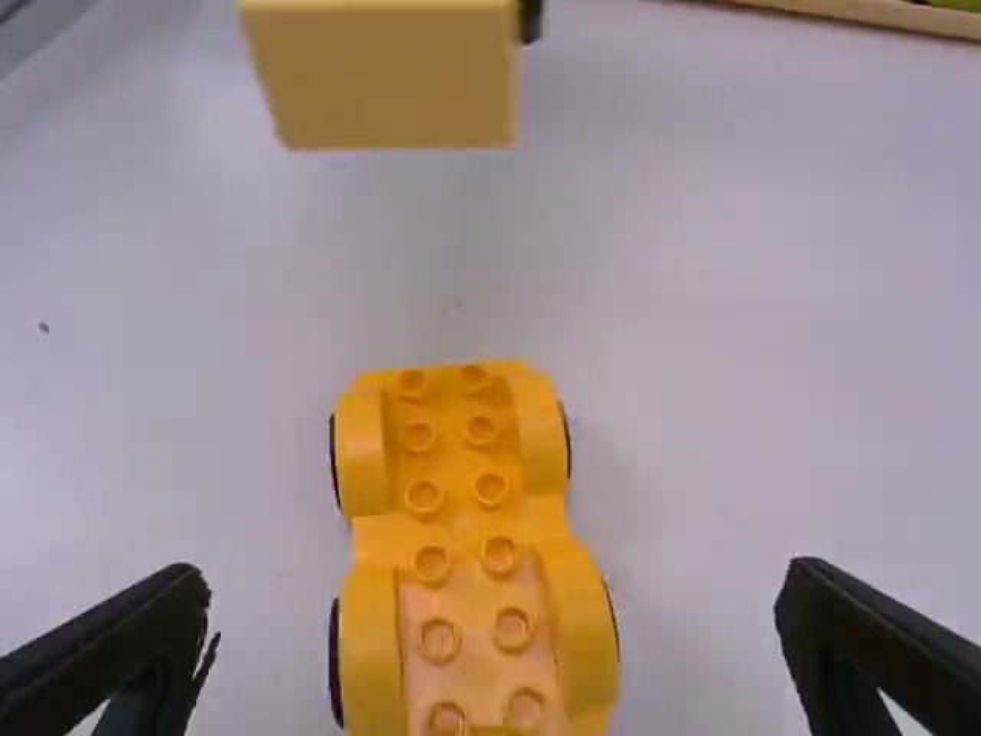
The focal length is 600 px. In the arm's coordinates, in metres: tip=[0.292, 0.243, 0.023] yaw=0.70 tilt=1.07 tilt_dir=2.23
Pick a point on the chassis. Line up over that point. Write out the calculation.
Chassis: pixel (460, 537)
Spot straight below the gripper: (483, 644)
Gap right in the picture ≈ -0.006 m
Gap up in the picture ≈ 0.024 m
Picture right, in the arm's axes = (cos(yaw), sin(yaw)) = (cos(0.70), sin(0.70)) = (0.765, 0.644)
Picture up, in the arm's axes = (-sin(yaw), cos(yaw)) = (-0.644, 0.765)
Move = gap right * picture right + gap up * picture up = -0.006 * (0.765, 0.644) + 0.024 * (-0.644, 0.765) = (-0.020, 0.014) m
New position = tip + move = (0.292, 0.243) + (-0.020, 0.014) = (0.272, 0.257) m
Distance to move = sqrt((-0.020)^2 + 0.014^2) = 0.024 m
Lined up before moving (within 0.02 m)? 0.024 >= 0.02, so no
